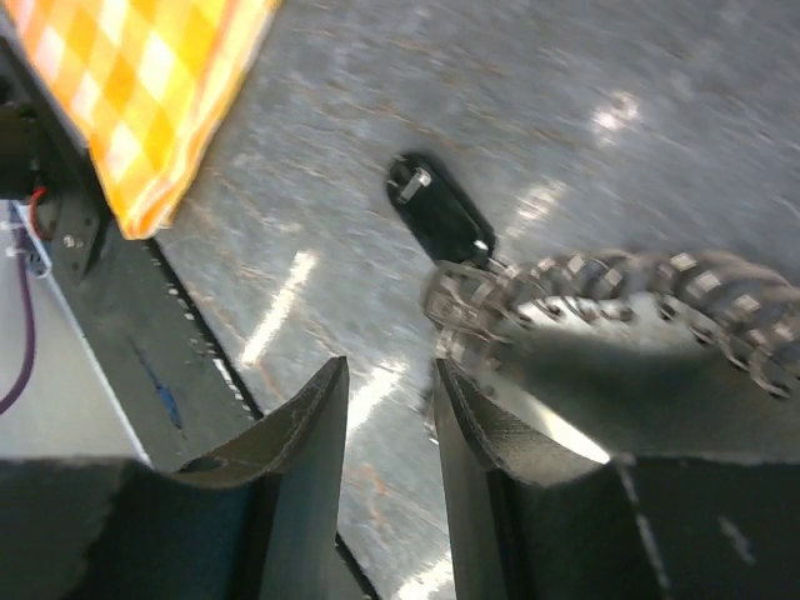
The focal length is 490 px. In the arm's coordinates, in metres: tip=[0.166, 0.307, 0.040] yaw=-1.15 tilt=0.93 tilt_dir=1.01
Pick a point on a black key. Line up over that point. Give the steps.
Black key: at (454, 234)
Going straight down, the gripper lands at: (439, 351)
Error right in the picture ≈ 0.007 m
Error up in the picture ≈ 0.041 m
Picture right, in the arm's axes = (cos(yaw), sin(yaw)) = (cos(-1.15), sin(-1.15)) = (0.408, -0.913)
Picture up, in the arm's axes = (-sin(yaw), cos(yaw)) = (0.913, 0.408)
Move = error right × picture right + error up × picture up = 0.007 × (0.408, -0.913) + 0.041 × (0.913, 0.408) = (0.040, 0.010) m
Target = tip + move = (0.166, 0.307) + (0.040, 0.010) = (0.206, 0.317) m
Length of the move = √(0.040² + 0.010²) = 0.041 m
Lined up before moving (within 0.02 m)? 0.041 ≥ 0.02, so no
